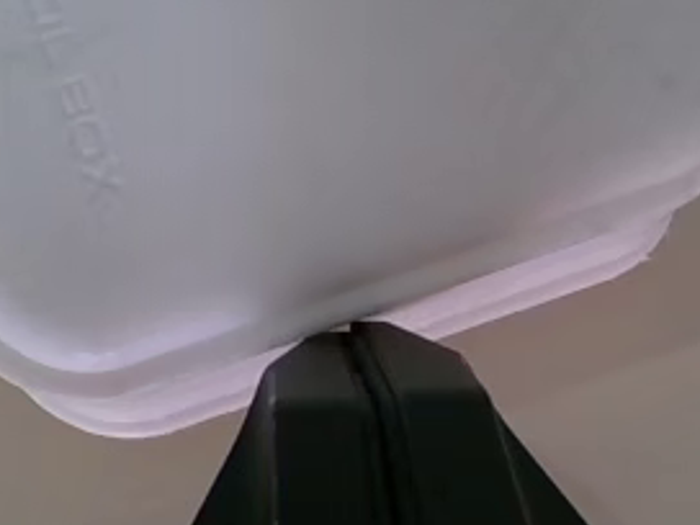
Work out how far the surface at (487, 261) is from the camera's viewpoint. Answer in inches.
3.7 inches
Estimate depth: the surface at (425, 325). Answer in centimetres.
9.9 centimetres
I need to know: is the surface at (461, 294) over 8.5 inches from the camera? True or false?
False
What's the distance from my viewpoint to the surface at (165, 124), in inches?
3.6 inches
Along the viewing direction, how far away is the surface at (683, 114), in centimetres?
9.8 centimetres
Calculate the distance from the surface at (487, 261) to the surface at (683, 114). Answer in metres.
0.024 metres
